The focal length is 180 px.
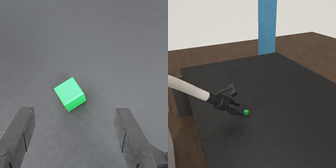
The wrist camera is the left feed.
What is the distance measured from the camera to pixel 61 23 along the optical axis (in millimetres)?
244

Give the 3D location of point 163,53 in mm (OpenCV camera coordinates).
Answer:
(87, -34, 203)

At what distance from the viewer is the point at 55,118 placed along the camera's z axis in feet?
0.614

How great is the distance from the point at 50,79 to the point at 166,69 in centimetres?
12.7

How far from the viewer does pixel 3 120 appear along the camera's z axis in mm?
194

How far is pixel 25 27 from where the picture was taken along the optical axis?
250 mm

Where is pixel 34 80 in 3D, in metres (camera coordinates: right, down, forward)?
(-0.059, -0.004, 0.211)

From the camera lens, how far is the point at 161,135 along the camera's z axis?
16.7 centimetres

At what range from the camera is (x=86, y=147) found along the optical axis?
0.171 m

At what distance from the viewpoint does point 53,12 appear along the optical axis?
255mm

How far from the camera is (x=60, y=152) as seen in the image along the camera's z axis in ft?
0.564

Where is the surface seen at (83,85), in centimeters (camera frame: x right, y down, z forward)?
(-0.1, 0.1, 20.0)

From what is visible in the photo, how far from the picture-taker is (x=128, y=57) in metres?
0.207
